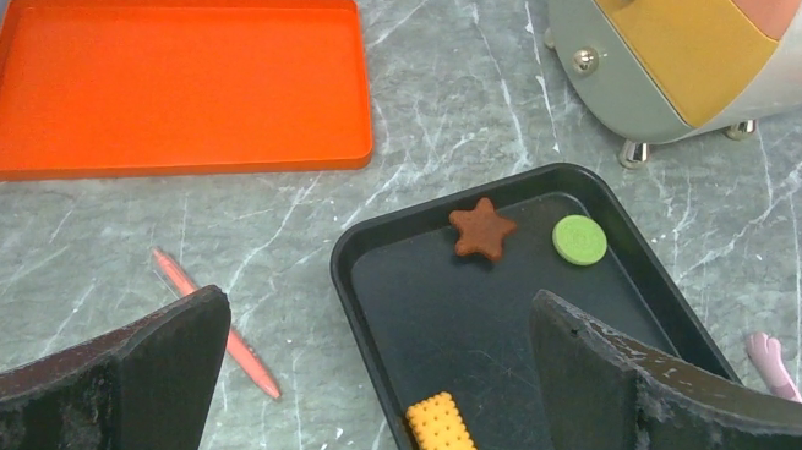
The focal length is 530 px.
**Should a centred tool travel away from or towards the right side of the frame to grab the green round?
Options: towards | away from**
towards

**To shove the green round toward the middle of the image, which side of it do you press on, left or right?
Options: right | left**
right

